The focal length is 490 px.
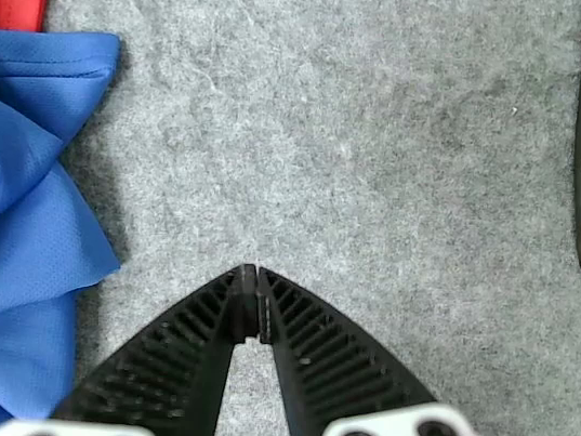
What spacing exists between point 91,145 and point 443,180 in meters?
0.160

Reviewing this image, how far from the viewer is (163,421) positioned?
0.267 ft

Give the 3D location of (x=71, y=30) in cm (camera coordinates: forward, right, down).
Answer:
(21.6, -9.8, -8.4)

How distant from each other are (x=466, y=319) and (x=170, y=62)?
17.8 cm

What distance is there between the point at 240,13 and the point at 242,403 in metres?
0.179

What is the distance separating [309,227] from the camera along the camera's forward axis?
0.226m

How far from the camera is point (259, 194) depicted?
0.735 feet

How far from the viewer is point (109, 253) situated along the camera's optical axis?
212 millimetres

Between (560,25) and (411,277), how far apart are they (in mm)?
130

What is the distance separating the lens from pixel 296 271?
0.227 metres

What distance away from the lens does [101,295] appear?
0.228m

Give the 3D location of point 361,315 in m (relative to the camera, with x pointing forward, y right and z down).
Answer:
(0.229, 0.033, 0.045)

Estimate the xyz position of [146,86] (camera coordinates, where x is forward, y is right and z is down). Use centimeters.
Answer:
(21.9, -6.5, -6.0)

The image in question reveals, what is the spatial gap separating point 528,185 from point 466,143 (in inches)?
1.32

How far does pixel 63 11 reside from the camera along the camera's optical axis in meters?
0.215

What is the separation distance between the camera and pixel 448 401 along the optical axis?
0.233 m

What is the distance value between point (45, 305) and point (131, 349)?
127 mm

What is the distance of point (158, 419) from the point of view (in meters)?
0.081
